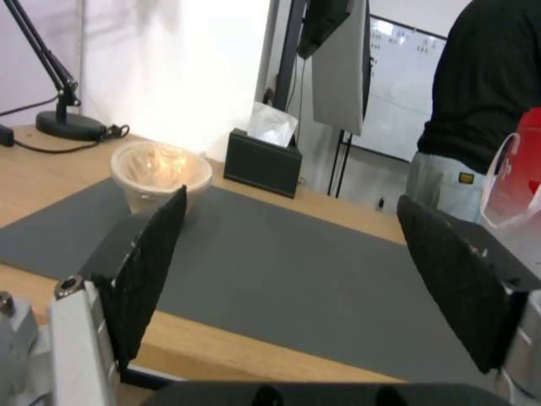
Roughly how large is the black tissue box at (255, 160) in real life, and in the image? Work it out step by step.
Actual size ~ 19.2 cm
Opposite edges: (226, 152), (299, 173)
Apparent size = sqrt((299 - 226)**2 + (173 - 152)**2) = 76 px
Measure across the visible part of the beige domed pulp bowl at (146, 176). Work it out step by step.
Actual size ~ 13.3 cm
Opposite edges: (112, 176), (211, 177)
Apparent size = sqrt((211 - 112)**2 + (177 - 176)**2) = 99 px
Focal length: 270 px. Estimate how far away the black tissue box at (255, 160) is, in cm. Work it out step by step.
Depth = focal length * actual size / apparent size = 270 * 19.2 / 76 = 68.2 cm
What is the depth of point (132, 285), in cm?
8.5
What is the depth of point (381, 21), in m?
2.416
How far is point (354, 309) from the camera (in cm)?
37.2
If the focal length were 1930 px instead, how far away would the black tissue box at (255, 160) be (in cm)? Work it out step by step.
Depth = focal length * actual size / apparent size = 1930 * 19.2 / 76 = 487.6 cm
